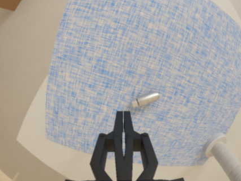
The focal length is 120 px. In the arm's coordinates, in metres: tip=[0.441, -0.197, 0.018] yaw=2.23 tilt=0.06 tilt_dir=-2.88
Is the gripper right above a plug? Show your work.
Plug: at (145, 99)
Where the gripper would land: (122, 98)
Offset right in the image: about 0.041 m
Offset up in the image: about 0.004 m
Image right, in the arm's axes = (cos(yaw), sin(yaw)) = (cos(2.23), sin(2.23)) = (-0.612, 0.790)
Image up, in the arm's axes = (-sin(yaw), cos(yaw)) = (-0.790, -0.612)
Move = offset right * image right + offset up * image up = 0.041 * (-0.612, 0.790) + 0.004 * (-0.790, -0.612) = (-0.028, 0.030) m
Goal = tip + move = (0.441, -0.197) + (-0.028, 0.030) = (0.413, -0.167) m
Distance to move = sqrt((-0.028)^2 + 0.030^2) = 0.041 m
Lined up (within 0.02 m)? 0.041 >= 0.02, so no
